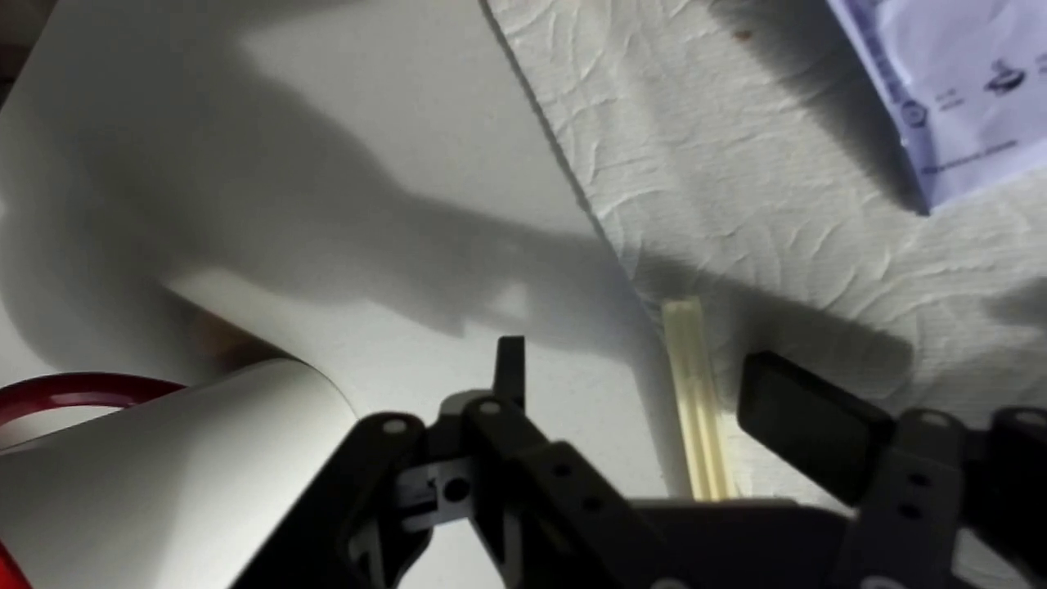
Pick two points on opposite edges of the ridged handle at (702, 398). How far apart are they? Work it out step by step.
Actual span ≈ 1.1 cm
Edge pixels: (677, 404), (717, 396)
Span in the image = sqrt((717 - 677)^2 + (404 - 396)^2) = 41 px
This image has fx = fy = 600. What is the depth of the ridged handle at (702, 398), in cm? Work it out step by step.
Distance = focal length * actual span / span in the image = 600 * 1.1 / 41 = 16.1 cm
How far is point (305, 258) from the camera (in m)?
0.23
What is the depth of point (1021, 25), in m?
0.11
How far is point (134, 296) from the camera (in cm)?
28.5
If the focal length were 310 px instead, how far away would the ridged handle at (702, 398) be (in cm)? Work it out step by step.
Distance = focal length * actual span / span in the image = 310 * 1.1 / 41 = 8.3 cm
